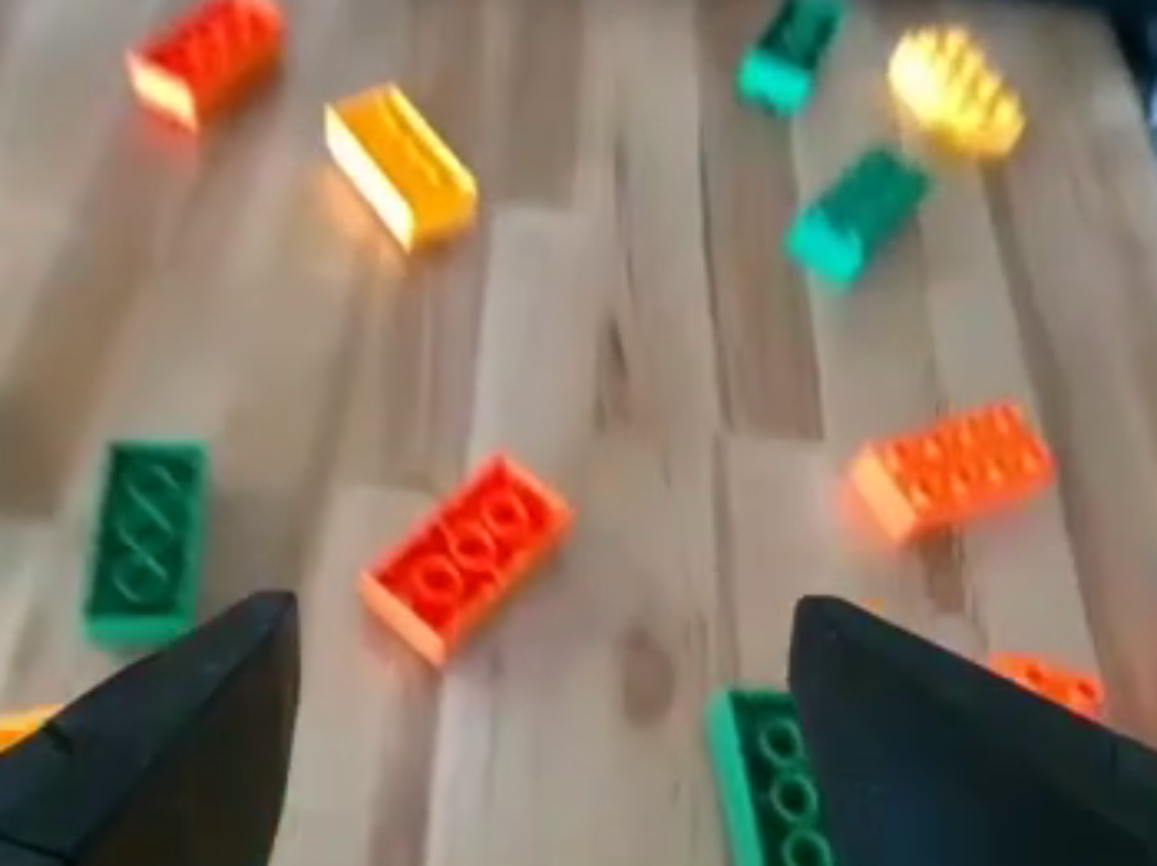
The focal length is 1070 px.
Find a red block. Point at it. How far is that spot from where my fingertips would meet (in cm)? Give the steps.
Where the fingertips would meet: at (566, 650), depth ≈ 11.0 cm
Red block: at (467, 550), depth ≈ 34.6 cm
Ahead = object depth − fingertip depth = 34.6 − 11.0 = 23.6 cm
Right of the fingertips ≈ -1.0 cm
Down from the fingertips ≈ 0.9 cm
Total distance = √(ahead² + right² + down²) = √(23.6² + (-1.0)² + 0.9²) = 23.6 cm
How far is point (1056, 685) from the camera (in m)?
0.335
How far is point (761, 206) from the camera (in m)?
0.470
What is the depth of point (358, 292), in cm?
42.1
